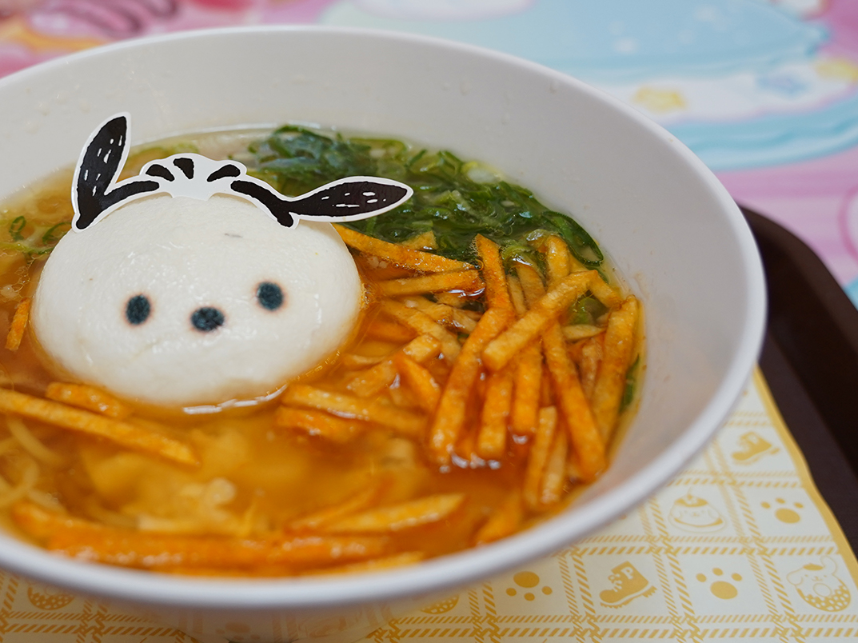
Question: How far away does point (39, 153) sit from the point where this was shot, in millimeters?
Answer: 347 mm

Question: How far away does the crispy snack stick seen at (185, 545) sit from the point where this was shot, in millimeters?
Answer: 254 mm

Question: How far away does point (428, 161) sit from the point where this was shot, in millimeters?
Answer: 360 mm

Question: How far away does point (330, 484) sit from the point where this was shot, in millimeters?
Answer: 283 mm

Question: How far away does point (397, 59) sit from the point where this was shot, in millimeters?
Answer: 354 mm

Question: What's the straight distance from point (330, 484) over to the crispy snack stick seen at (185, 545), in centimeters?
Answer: 4.4 cm

